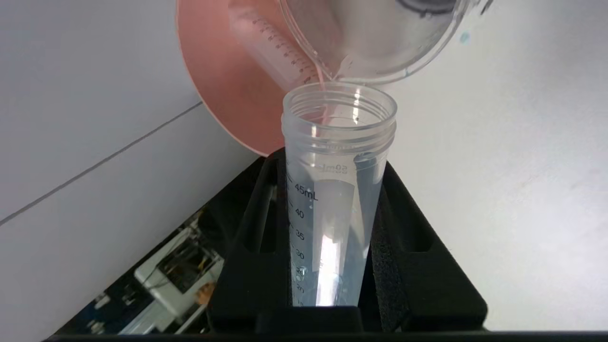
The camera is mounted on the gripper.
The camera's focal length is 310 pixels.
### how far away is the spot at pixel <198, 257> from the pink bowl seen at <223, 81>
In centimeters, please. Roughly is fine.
about 224 cm

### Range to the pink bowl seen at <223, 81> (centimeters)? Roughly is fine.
about 29 cm

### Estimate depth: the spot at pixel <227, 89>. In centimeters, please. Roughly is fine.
about 29 cm

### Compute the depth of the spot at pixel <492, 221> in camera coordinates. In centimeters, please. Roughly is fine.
about 27 cm

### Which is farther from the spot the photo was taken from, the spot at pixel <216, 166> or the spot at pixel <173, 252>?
the spot at pixel <173, 252>

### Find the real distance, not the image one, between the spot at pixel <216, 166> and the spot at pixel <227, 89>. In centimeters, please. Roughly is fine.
about 39 cm

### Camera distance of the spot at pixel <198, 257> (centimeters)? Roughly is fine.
about 229 cm

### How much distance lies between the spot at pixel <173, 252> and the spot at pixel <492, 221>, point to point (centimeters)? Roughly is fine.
about 230 cm

